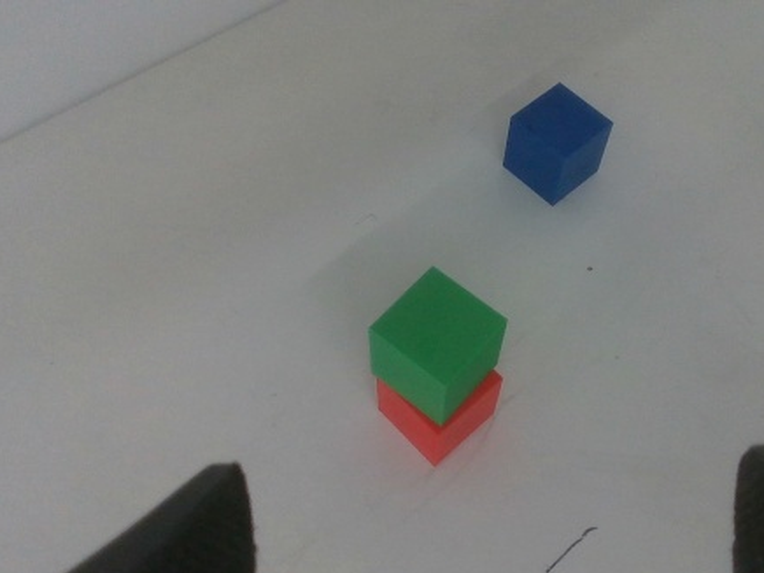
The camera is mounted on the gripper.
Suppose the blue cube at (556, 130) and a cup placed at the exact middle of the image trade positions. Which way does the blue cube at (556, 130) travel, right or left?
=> left
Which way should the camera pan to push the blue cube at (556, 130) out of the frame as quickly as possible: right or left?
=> left
